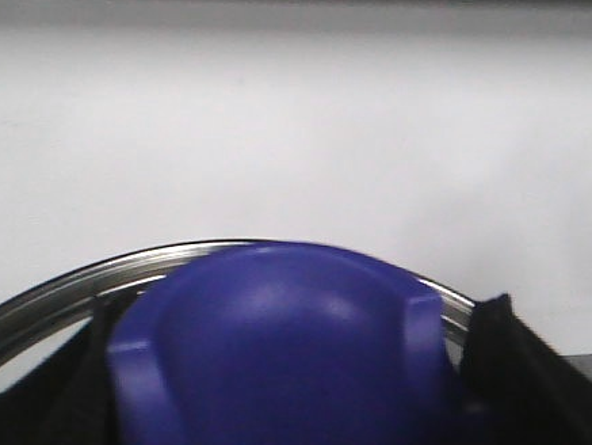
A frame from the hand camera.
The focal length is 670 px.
**Question:** Looking at this photo, what's the depth of the surface at (526, 406)?
**Answer:** Roughly 8.3cm.

**Question:** how far is it the surface at (258, 356) to the surface at (472, 75)
**Answer:** Roughly 32.3cm.

**Question:** Please report the distance between the lens and the surface at (258, 356).
**Answer:** Roughly 11.1cm.

**Question:** What's the depth to the surface at (279, 4)?
**Answer:** Roughly 35.6cm.

**Question:** What's nearer the camera in this picture, the surface at (378, 307) or the surface at (472, 75)?
**Answer:** The surface at (378, 307).

**Question:** If you measured from the camera, would the surface at (522, 395) or the surface at (224, 394) be closer?
**Answer:** The surface at (522, 395).

